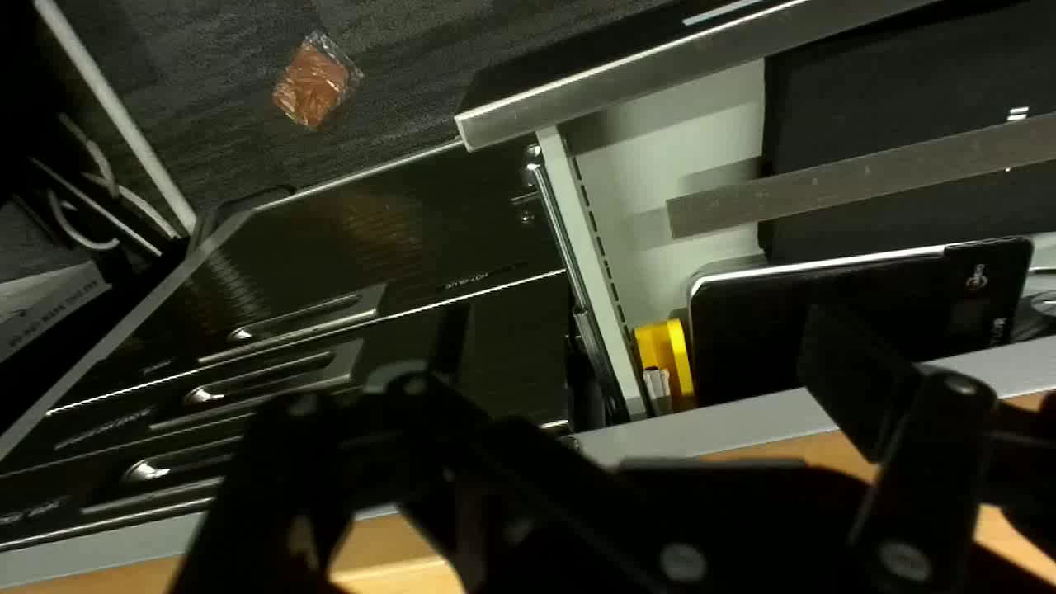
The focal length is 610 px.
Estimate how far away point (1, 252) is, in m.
1.220
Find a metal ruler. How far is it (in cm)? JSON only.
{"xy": [865, 178], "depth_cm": 31.8}
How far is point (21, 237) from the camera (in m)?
1.195
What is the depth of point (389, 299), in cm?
58.9
